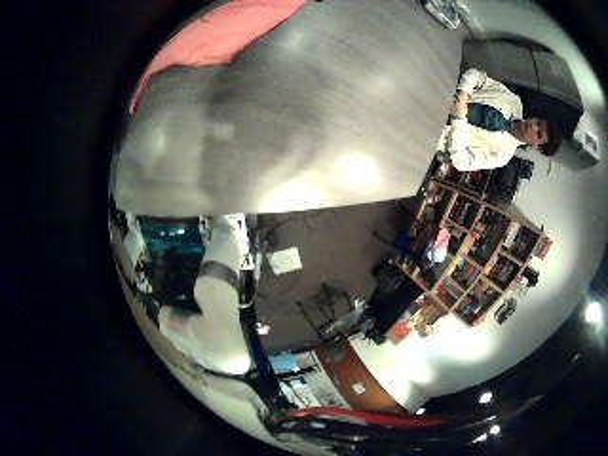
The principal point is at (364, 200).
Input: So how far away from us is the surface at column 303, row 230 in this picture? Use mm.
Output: 1179 millimeters
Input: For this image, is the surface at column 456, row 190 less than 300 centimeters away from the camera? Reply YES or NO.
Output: YES
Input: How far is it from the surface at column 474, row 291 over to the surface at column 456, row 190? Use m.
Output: 1.299 meters
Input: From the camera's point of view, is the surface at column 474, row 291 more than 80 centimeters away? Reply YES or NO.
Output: YES
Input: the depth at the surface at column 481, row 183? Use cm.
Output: 149.5 centimeters
